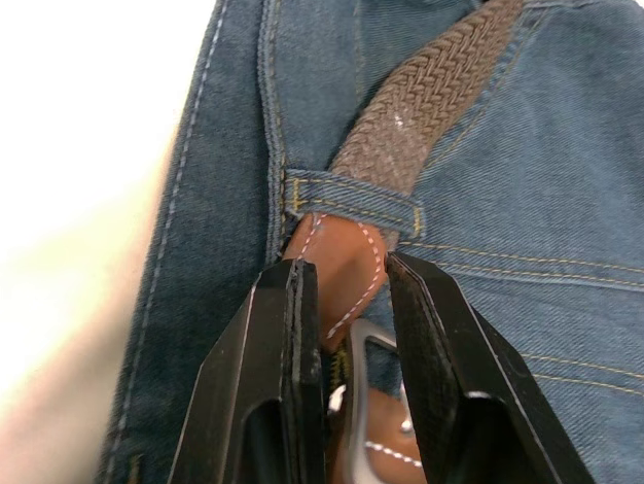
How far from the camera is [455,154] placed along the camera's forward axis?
13.7 cm

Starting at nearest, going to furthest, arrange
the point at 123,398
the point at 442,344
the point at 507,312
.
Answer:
1. the point at 442,344
2. the point at 123,398
3. the point at 507,312

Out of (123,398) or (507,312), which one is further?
(507,312)

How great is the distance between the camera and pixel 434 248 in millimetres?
125

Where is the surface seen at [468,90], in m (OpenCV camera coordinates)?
(0.050, -0.052, 0.137)

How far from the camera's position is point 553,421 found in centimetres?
5.8

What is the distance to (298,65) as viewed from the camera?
11.4 centimetres

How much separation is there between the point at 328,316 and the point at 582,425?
9.6 cm

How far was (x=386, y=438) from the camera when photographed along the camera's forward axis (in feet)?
0.301

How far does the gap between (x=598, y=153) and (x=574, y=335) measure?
7.5cm

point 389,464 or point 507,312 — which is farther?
point 507,312

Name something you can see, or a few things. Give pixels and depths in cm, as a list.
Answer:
- silver buckle [357, 405]: 9.4 cm

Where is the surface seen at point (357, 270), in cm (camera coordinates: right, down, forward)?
(0.9, 0.7, 10.5)

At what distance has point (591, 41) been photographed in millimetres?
171

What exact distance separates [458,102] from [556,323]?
0.080 m

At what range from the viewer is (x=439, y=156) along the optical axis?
134 mm

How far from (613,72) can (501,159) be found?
0.253ft

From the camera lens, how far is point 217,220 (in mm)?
103
